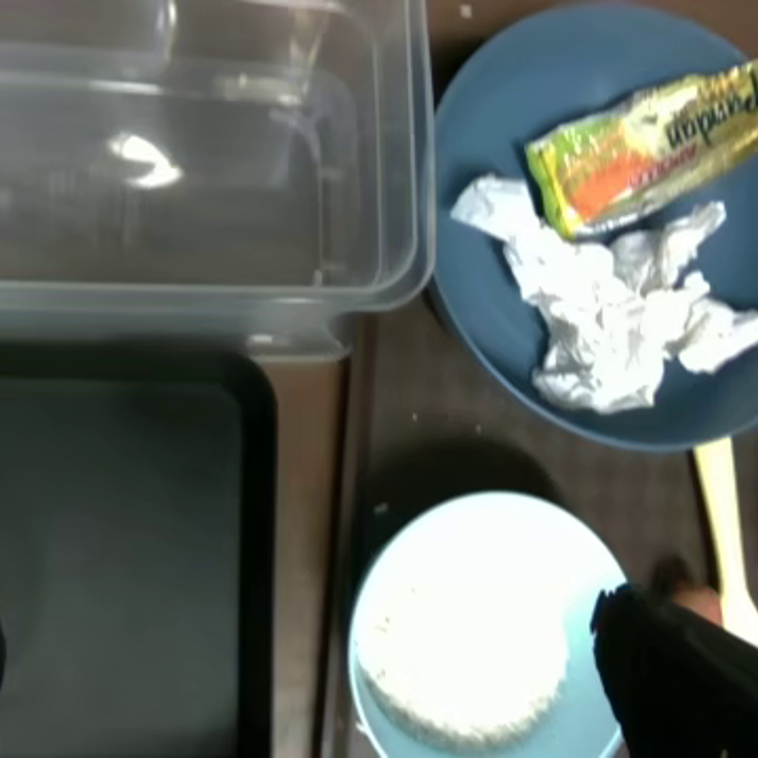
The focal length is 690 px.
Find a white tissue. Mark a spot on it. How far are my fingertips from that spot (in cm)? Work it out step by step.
Where the fingertips would meet: pixel (287, 622), depth ≈ 9.5 cm
White tissue: pixel (628, 323), depth ≈ 30.4 cm
Forward = object depth - fingertip depth = 30.4 - 9.5 = 20.9 cm
Right of the fingertips ≈ 15.0 cm
Down from the fingertips ≈ -5.9 cm
Straight-line distance = √(forward² + right² + down²) = √(20.9² + 15.0² + (-5.9)²) = 26.4 cm
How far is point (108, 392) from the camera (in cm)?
29.8
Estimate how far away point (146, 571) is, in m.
0.29
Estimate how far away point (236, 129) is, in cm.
31.7
